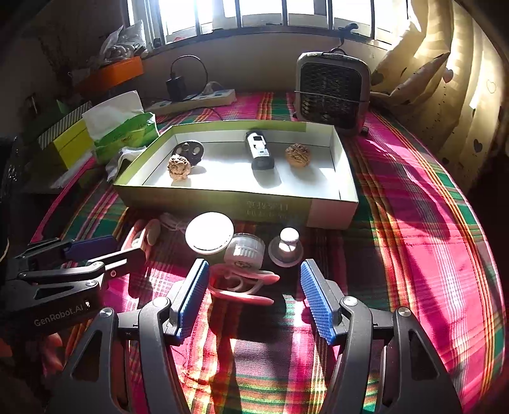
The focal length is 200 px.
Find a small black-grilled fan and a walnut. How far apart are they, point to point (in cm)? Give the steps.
Small black-grilled fan: pixel (333, 84), depth ≈ 22.0 cm
Walnut: pixel (297, 154), depth ≈ 20.6 cm
Offset across the image ≈ 13.9 cm
Depth offset = 22.0 − 20.6 = 1.4 cm
Straight-line distance = √(offset across the image² + depth offset²) = √(13.9² + 1.4²) = 14.0 cm
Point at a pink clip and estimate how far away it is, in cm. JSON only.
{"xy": [221, 273], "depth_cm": 12.8}
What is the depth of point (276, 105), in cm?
39.1
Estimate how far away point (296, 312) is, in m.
0.119
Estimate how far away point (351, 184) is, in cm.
14.9
